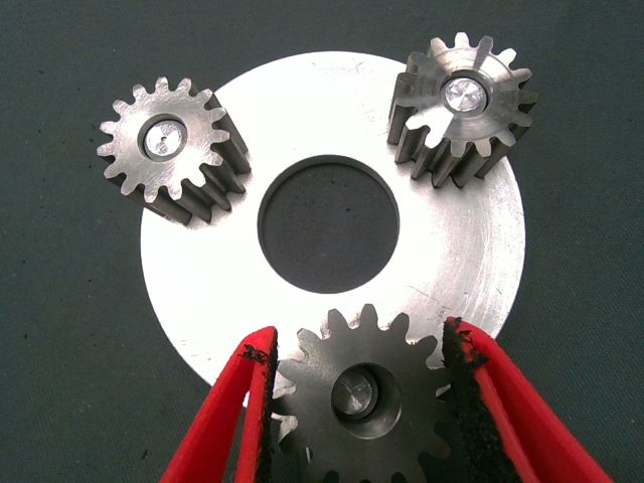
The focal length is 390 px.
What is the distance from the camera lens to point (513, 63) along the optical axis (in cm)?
15.4

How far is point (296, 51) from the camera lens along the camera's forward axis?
15.9 centimetres

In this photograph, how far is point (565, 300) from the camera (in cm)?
13.3

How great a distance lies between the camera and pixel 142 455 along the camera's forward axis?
128 mm

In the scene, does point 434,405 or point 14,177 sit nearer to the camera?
point 434,405

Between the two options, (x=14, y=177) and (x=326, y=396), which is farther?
(x=14, y=177)

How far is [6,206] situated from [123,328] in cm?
6.9

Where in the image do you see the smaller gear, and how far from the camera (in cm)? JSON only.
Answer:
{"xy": [362, 397], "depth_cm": 10.2}

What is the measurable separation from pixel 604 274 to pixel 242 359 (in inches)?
5.03

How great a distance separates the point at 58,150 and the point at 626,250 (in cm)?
21.8

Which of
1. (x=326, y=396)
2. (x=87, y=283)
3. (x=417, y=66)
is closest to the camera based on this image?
(x=326, y=396)

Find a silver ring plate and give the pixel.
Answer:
(473, 273)

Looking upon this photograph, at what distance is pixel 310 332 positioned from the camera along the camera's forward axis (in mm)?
95

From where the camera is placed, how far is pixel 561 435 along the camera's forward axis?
62mm

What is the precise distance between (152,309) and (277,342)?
6.5cm

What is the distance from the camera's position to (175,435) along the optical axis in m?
0.128

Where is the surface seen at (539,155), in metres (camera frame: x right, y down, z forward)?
(0.080, -0.031, 0.145)

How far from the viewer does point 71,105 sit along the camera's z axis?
156 mm

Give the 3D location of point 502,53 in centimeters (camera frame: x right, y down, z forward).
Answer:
(5.4, -5.7, 11.8)
